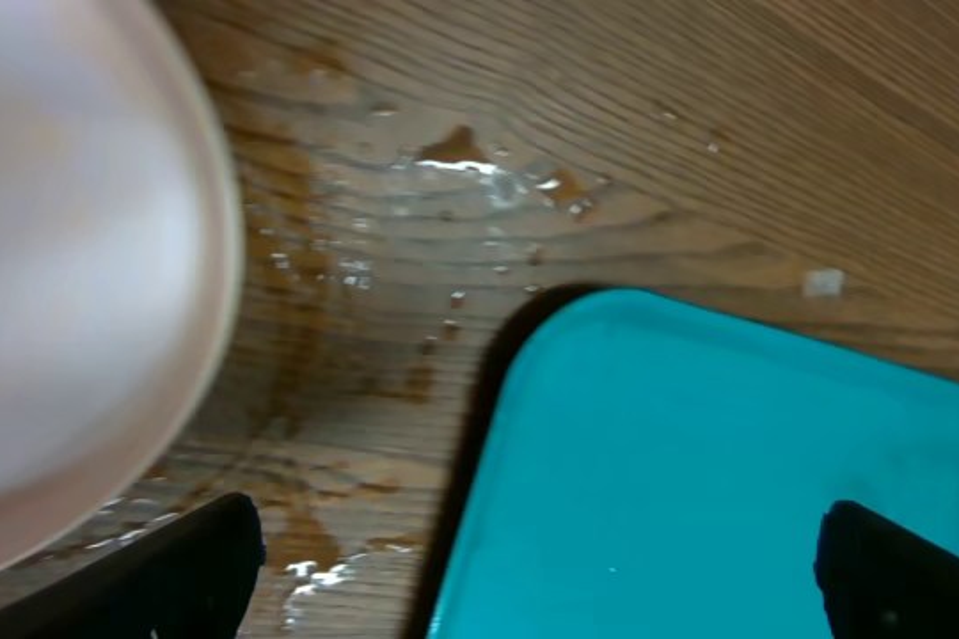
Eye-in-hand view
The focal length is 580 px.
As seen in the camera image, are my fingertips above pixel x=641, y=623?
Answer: Yes.
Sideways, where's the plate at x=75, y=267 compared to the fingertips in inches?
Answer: About 5.0 in left.
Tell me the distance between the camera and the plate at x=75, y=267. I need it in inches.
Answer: 6.2 in or so.
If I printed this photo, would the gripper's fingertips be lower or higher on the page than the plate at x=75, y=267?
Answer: In the photo, the gripper's fingertips appear lower than the plate at x=75, y=267.
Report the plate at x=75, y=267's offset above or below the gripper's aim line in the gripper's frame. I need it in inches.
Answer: 0.6 in up relative to the gripper axis.
